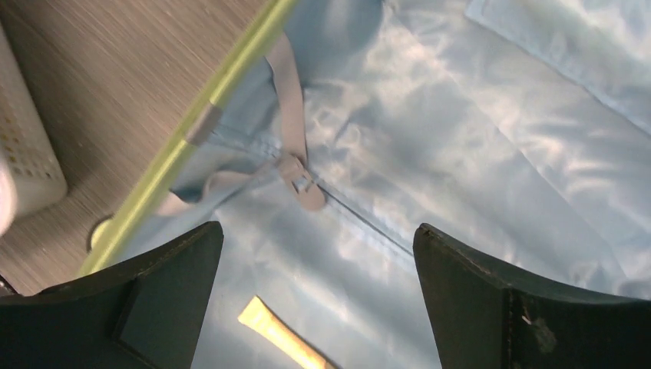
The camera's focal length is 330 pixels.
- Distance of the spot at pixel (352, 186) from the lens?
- ~0.326m.
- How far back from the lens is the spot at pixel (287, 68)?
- ~0.269m.
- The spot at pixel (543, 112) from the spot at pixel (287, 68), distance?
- ~0.229m.
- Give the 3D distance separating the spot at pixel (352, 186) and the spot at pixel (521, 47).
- ~0.179m.
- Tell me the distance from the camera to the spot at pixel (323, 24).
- ~0.275m.
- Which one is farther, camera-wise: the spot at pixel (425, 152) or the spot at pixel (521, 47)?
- The spot at pixel (425, 152).
